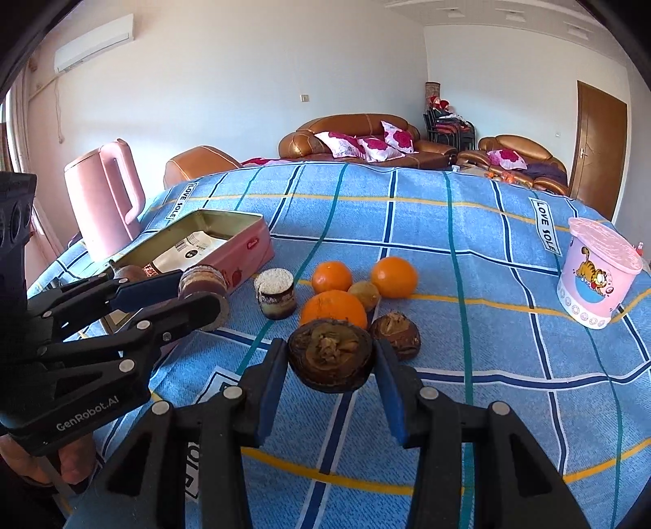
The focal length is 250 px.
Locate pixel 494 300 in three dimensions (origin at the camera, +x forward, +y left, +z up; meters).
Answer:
(0.191, -0.152, -0.018)

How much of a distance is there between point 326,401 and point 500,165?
3.29m

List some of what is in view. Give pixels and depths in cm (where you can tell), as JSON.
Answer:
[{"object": "pink cartoon tub", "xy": [598, 272]}, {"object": "pink kettle", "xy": [108, 195]}, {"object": "small greenish-brown fruit", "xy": [365, 293], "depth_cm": 19.1}, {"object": "dark brown fruit", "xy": [332, 352], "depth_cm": 10.5}]

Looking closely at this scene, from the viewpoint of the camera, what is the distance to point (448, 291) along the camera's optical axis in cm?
20.9

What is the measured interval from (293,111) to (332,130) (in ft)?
1.57

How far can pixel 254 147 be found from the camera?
2.17 m

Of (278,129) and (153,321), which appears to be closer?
(153,321)

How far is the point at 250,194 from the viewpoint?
1.231 ft

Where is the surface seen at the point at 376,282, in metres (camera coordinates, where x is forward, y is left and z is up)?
(0.202, -0.039, -0.001)

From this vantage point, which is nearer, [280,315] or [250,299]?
[280,315]

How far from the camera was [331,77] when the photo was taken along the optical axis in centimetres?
220.2

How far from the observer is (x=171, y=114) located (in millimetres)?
1512

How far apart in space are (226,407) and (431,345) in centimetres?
14.8

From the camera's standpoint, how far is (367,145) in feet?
7.21

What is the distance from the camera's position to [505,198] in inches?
10.66

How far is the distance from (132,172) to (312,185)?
335 mm

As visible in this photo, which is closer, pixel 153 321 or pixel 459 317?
pixel 153 321

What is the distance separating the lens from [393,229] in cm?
29.7
